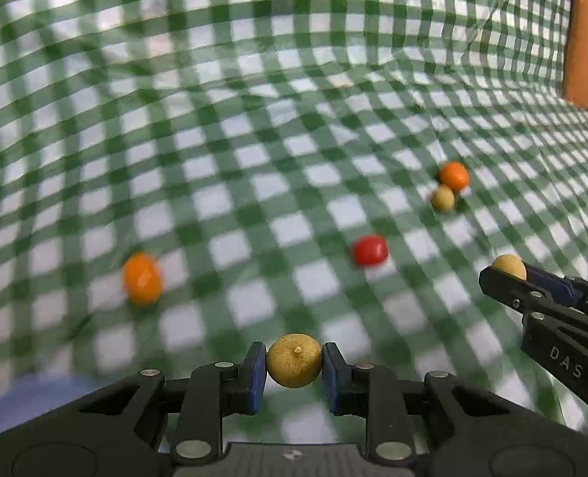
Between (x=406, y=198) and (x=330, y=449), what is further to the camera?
(x=406, y=198)

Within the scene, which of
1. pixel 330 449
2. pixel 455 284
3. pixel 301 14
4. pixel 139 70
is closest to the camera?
pixel 330 449

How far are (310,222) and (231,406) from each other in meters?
0.247

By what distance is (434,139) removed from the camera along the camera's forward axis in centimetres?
42.3

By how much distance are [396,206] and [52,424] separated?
0.349 meters

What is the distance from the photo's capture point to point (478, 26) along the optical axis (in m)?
0.519

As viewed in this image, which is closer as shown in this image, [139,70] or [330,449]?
[330,449]

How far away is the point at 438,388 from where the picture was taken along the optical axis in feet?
0.269

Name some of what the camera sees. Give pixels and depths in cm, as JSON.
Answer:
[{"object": "round orange fruit", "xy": [142, 277], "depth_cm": 25.7}, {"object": "stem nub", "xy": [297, 349], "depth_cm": 12.9}, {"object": "glossy red tomato-like fruit", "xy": [370, 250], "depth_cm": 29.2}, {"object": "small yellow-green fruit", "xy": [443, 197], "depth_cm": 35.4}, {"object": "green-and-white checked cloth", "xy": [259, 155], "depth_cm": 37.9}]

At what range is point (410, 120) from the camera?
446 mm

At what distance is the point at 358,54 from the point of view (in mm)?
499

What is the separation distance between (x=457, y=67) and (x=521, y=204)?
1.114ft

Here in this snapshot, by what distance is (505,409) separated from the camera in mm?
66

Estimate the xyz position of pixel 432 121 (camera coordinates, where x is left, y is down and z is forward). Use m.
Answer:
(-0.202, -0.176, 0.454)

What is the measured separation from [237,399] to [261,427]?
0.484 ft

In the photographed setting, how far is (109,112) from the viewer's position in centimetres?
38.0

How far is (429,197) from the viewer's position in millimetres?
367

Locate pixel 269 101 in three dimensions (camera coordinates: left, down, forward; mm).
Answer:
(32, -180, 419)
